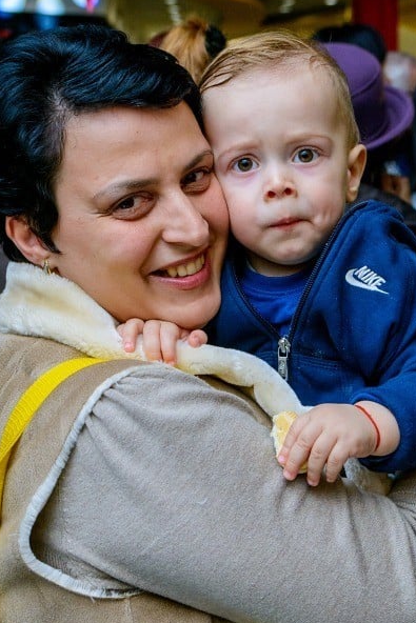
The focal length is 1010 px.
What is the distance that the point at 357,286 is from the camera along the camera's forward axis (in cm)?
133

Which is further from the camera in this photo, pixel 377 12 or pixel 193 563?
pixel 377 12

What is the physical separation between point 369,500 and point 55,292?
45 centimetres

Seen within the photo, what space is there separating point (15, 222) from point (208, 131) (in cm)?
31

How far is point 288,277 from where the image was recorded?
4.73ft

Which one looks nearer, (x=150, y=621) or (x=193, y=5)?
(x=150, y=621)

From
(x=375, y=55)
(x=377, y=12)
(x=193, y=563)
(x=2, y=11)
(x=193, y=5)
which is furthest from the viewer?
(x=193, y=5)

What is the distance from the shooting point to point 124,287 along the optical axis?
128 centimetres

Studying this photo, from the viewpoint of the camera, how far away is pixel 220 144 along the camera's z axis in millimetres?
1410

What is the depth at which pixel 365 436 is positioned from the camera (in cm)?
113

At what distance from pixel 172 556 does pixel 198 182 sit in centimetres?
52

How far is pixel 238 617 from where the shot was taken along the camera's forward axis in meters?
1.09

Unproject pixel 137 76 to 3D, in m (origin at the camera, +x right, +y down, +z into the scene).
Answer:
(-0.09, -0.29, 1.23)

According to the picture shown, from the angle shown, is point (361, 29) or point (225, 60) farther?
point (361, 29)

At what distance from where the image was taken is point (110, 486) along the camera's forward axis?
1094mm

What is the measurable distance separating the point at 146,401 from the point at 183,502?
114 mm

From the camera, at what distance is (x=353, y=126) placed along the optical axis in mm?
1514

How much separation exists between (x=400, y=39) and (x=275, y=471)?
2034 cm

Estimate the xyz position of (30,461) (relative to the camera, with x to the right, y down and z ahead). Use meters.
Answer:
(-0.20, 0.17, 1.15)

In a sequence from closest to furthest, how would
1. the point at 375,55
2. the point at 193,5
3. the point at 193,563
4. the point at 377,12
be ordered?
the point at 193,563
the point at 375,55
the point at 377,12
the point at 193,5

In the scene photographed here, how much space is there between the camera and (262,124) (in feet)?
4.54

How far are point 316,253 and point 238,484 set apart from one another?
1.49ft

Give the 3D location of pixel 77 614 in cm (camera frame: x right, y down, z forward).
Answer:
(-15, 34, 114)
